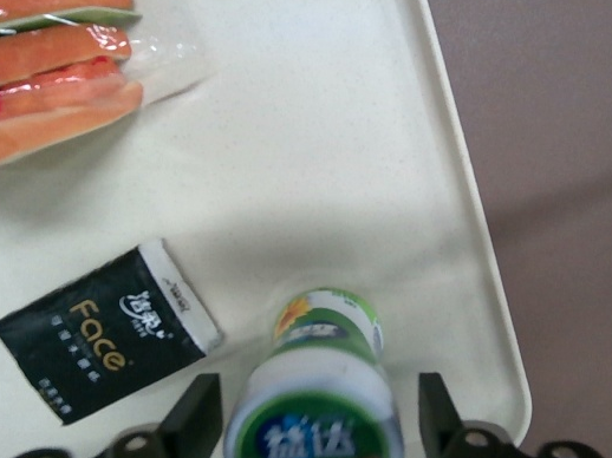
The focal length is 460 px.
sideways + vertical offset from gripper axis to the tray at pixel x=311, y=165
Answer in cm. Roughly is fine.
1 left and 8 up
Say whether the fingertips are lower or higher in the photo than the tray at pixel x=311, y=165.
lower
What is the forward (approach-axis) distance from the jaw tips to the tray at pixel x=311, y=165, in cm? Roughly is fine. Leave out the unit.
5
